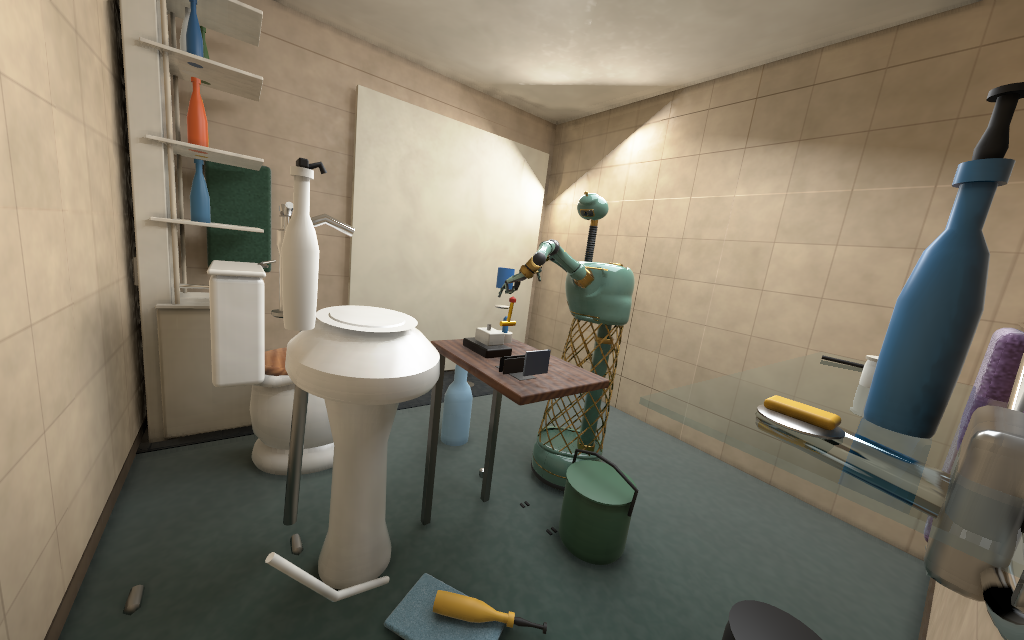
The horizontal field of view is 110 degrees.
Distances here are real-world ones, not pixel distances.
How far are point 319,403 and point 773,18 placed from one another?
307.5 cm

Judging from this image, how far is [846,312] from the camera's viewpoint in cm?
198.6

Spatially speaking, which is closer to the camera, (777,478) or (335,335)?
(335,335)

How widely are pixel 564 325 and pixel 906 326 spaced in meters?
3.134

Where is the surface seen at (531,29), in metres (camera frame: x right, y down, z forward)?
(0.120, -1.793, 2.219)

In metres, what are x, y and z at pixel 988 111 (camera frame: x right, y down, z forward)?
(2.126, -0.930, 1.603)

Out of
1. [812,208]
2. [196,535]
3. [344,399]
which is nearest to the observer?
[344,399]

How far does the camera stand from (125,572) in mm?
1240

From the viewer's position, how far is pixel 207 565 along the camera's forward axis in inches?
51.23

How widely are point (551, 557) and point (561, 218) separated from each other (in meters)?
3.021

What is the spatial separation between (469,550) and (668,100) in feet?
10.708

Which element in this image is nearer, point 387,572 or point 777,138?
point 387,572

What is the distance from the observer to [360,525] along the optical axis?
4.184 ft

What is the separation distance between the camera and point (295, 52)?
2368 millimetres

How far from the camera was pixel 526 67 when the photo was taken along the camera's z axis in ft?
8.778

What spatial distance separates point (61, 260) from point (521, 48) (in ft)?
8.443

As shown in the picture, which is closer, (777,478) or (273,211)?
(777,478)

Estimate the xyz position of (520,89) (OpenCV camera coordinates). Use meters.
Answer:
(0.072, -1.953, 3.045)

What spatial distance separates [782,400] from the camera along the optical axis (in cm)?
57.4

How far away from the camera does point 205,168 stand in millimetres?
2184

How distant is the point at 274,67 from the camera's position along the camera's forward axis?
2.321 meters

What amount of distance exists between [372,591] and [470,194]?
112.91 inches

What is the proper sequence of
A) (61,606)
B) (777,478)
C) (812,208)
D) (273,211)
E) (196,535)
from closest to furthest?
1. (61,606)
2. (196,535)
3. (812,208)
4. (777,478)
5. (273,211)
